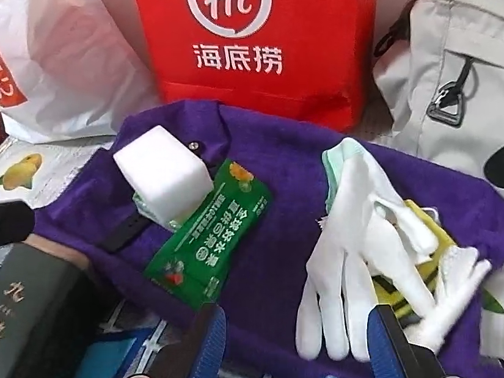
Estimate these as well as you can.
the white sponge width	51 mm
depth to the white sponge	268 mm
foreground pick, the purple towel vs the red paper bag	the red paper bag
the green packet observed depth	285 mm
